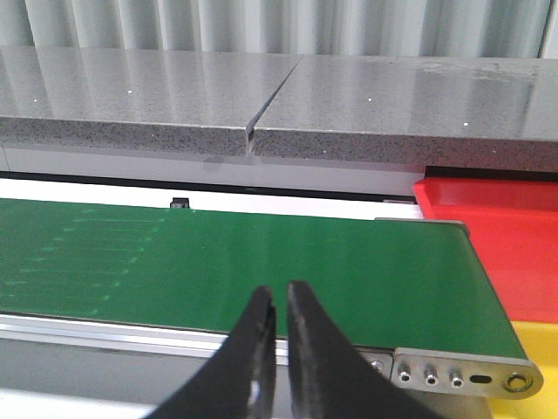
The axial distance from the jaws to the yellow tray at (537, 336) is 16.9 centimetres.
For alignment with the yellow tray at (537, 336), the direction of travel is right.
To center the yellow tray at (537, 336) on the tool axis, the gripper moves 18.9 centimetres to the right and 13.7 centimetres down.
